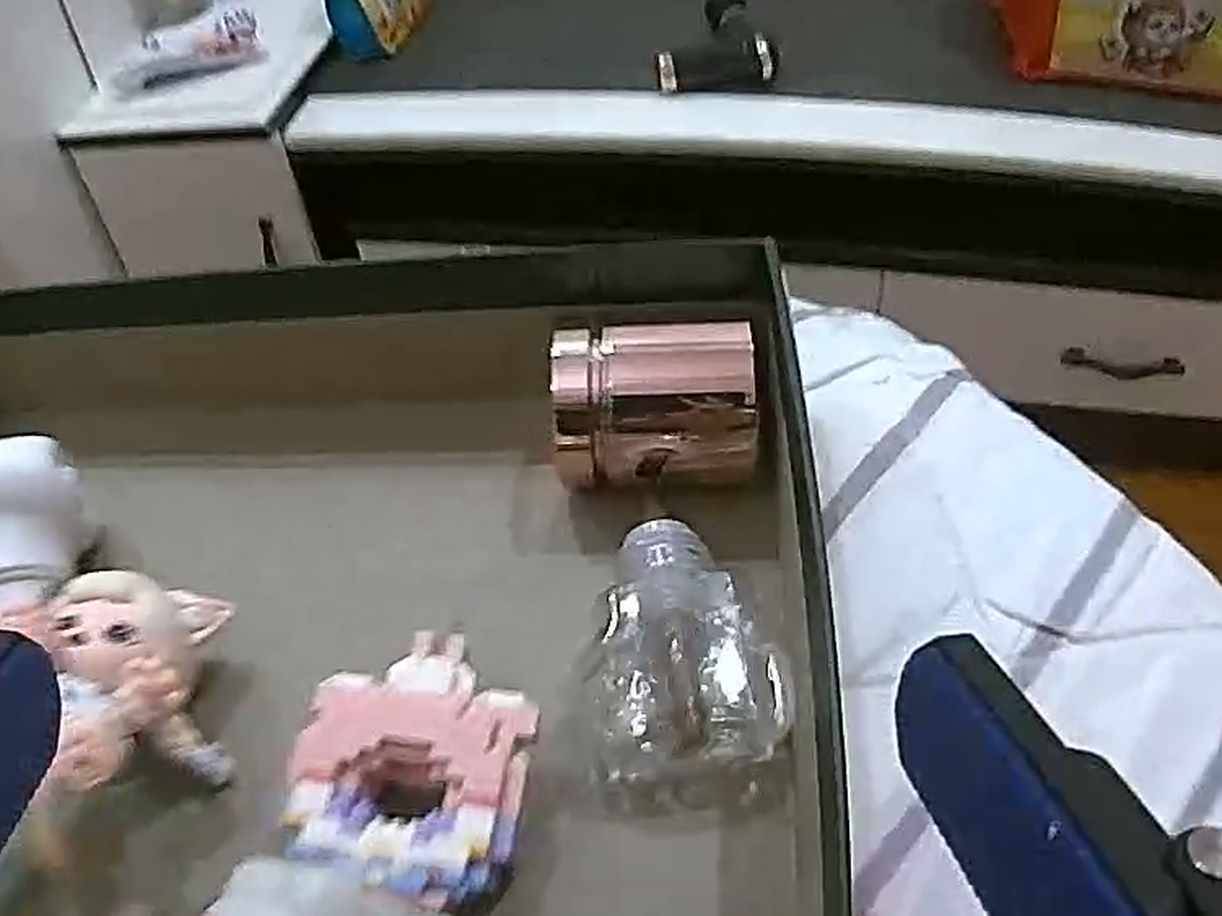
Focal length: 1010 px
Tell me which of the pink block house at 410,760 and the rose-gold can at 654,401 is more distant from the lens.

The rose-gold can

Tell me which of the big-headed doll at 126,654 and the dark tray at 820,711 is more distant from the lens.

The big-headed doll

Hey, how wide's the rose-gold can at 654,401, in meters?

0.052 m

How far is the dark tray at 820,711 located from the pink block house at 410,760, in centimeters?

8.6 cm

